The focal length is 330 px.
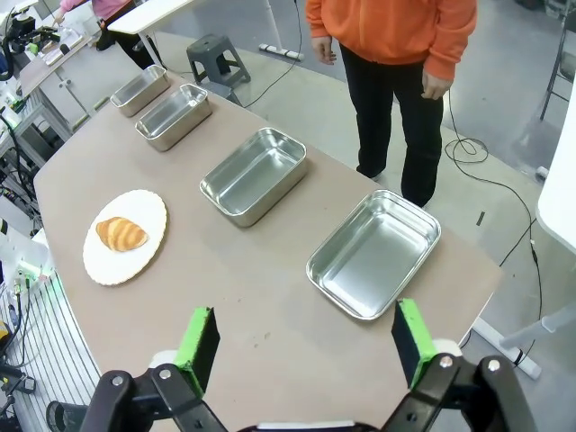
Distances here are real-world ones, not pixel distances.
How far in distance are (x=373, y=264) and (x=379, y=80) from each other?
0.79m

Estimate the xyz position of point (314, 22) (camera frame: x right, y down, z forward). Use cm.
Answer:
(8.2, -62.9, 88.6)

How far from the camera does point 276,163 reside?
628 mm

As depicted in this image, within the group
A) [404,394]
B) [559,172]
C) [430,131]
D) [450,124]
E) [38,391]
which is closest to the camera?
[404,394]

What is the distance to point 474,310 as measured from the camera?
408mm

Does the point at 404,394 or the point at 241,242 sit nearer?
the point at 404,394

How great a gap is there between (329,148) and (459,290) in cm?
149.7

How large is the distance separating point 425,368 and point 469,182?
1683 mm

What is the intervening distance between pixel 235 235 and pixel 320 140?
143.5 cm

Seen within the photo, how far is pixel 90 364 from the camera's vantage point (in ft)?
2.13

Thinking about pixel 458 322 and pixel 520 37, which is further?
pixel 520 37

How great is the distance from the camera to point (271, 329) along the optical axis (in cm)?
46.6

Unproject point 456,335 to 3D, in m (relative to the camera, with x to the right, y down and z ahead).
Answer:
(0.238, 0.159, 0.397)

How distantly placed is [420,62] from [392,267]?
0.64m

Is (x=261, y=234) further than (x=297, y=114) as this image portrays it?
No

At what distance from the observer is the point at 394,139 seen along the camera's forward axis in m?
1.75

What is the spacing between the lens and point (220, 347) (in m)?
0.47

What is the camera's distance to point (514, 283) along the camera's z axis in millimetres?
1200

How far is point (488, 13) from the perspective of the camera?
227.7cm

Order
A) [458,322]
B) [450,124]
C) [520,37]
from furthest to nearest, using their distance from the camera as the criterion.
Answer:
[520,37] > [450,124] > [458,322]

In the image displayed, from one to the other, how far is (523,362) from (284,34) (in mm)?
2947

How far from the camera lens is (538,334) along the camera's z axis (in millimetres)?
770

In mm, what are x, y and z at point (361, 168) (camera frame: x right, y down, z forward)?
(358, -265, 1554)
